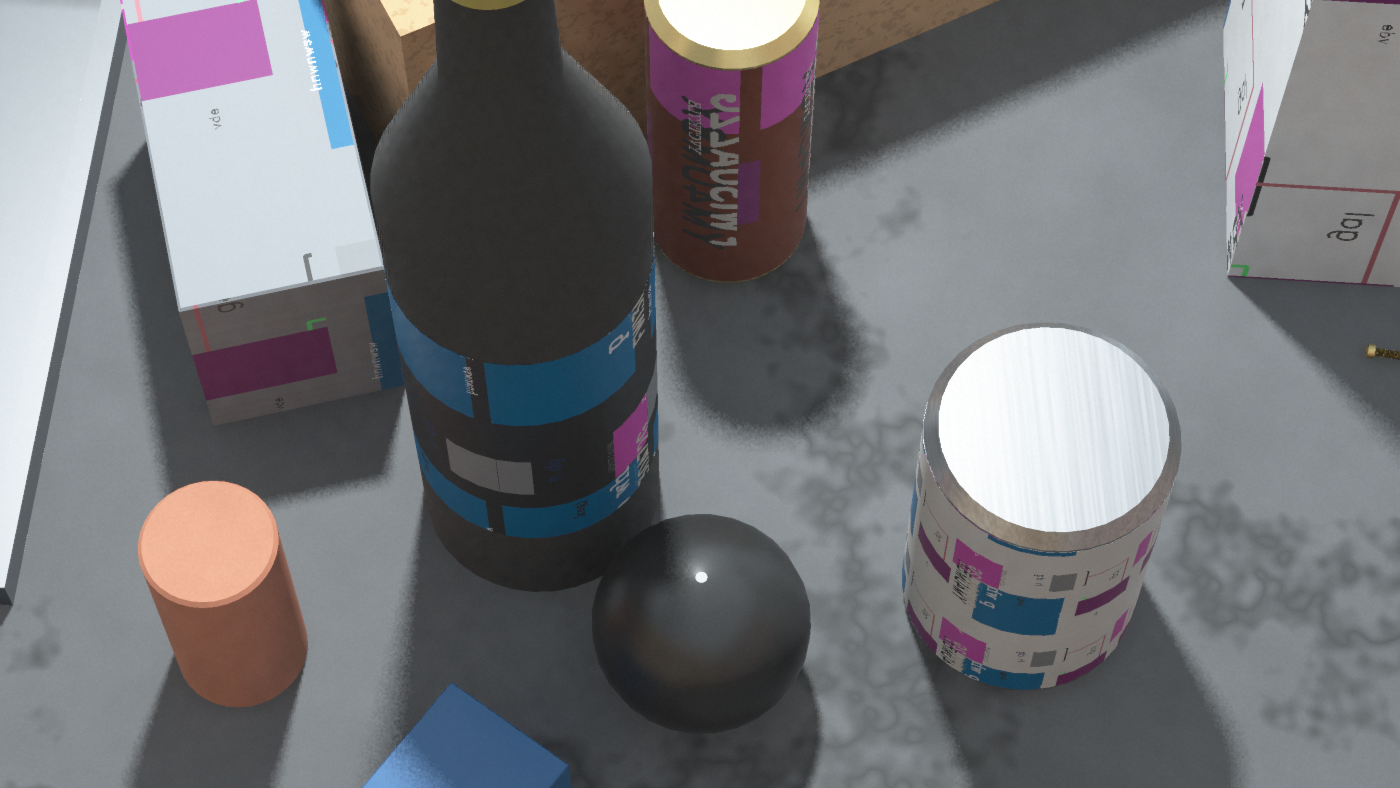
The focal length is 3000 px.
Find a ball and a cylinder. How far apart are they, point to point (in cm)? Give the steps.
Ball: pixel (701, 623), depth ≈ 87.9 cm
Cylinder: pixel (224, 592), depth ≈ 86.8 cm
Offset in the image plane ≈ 13.8 cm
Depth offset = 87.9 - 86.8 = 1.1 cm
Total distance = √(offset in the image plane² + depth offset²) = √(13.8² + 1.1²) = 13.8 cm
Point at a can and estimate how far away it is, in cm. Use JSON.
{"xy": [730, 131], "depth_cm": 92.1}
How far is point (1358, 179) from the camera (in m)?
0.950
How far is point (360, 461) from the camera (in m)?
0.975
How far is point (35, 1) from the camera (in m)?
1.057
